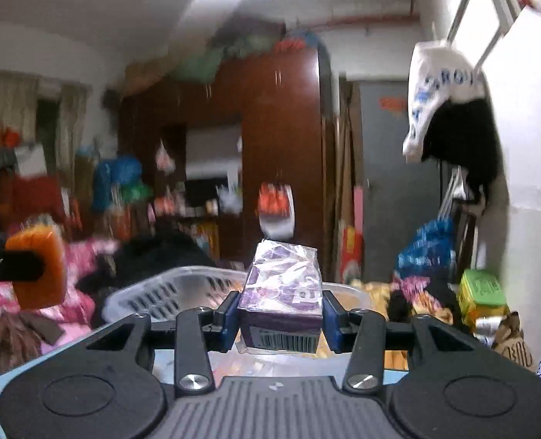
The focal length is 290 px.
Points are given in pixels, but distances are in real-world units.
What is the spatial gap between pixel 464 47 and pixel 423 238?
1.177 m

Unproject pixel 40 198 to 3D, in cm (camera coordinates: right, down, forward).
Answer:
(-245.4, -25.7, 234.2)

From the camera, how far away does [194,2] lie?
257.0 centimetres

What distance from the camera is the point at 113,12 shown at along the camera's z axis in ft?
7.916

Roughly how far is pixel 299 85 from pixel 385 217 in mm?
1448

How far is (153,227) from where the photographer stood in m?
3.151

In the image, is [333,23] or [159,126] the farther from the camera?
[159,126]

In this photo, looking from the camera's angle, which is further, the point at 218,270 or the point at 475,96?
the point at 475,96

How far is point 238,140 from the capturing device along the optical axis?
3.202 meters

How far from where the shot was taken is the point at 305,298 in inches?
5.08

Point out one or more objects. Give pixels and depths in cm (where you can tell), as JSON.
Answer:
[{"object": "white plastic basket", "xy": [168, 292], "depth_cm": 38.7}, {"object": "small purple tissue pack", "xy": [282, 296], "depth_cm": 12.9}, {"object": "blue table", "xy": [72, 342]}]

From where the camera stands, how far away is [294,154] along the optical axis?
2493 mm

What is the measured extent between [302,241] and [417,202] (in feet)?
3.697

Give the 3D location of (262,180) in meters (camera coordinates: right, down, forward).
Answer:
(-0.072, -0.363, 2.636)

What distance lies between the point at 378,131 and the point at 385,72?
0.750 m

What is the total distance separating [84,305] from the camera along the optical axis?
38.77 inches

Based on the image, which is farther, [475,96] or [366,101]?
[366,101]

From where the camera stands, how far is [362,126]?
2508mm
